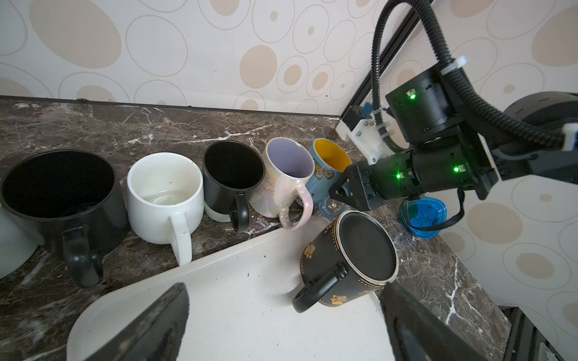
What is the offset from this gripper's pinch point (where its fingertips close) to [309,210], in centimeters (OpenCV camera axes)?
(3.5, -0.9, 21.3)

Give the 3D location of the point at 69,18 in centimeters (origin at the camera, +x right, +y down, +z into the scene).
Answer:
(-34.2, -24.0, 31.7)

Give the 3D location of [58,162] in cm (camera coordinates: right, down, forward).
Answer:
(-24.2, -1.9, 21.3)

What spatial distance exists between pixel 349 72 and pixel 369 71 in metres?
0.097

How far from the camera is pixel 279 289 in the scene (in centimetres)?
30.8

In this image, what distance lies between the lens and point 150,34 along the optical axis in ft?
1.240

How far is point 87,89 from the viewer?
0.389 meters

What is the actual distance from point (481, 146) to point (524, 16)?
0.510m

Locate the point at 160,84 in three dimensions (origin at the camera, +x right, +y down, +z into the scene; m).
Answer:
(-0.278, -0.201, 0.445)

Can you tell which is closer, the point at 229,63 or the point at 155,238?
the point at 155,238

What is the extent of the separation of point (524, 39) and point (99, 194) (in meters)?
0.860

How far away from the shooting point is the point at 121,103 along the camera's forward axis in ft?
1.382

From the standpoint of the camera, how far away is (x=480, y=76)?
51.6 cm

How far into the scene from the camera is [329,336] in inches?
11.69

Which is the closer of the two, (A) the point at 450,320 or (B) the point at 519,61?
(A) the point at 450,320

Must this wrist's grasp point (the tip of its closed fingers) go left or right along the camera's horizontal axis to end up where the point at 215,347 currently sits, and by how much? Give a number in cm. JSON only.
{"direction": "left", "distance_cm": 8.4}

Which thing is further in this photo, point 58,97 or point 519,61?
point 519,61

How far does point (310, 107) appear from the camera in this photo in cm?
72.3

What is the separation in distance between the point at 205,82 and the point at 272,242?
0.391 meters

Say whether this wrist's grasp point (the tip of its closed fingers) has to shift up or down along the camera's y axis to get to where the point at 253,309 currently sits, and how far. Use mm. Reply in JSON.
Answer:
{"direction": "down", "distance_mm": 114}

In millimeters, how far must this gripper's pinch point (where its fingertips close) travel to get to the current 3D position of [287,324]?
235

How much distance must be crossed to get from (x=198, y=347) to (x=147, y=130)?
35.5 centimetres

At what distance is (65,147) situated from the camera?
1.013ft

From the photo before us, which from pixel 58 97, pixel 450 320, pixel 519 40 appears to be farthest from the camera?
pixel 519 40

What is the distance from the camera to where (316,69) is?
0.615 meters

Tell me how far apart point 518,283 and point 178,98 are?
949 millimetres

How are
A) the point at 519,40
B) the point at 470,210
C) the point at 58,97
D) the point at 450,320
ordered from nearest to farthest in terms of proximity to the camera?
1. the point at 58,97
2. the point at 450,320
3. the point at 519,40
4. the point at 470,210
